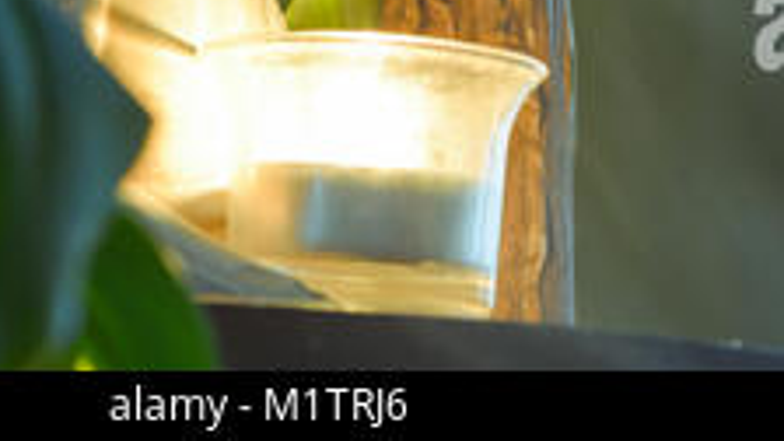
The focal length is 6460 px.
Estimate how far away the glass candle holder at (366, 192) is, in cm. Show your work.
Opposite edges: (230, 79), (545, 79)
Actual size: about 8.3 cm
Size in the image = 545 - 230 = 315 px
Distance from the camera = focal length * actual size / size in the image = 6460 * 8.3 / 315 = 170.2 cm
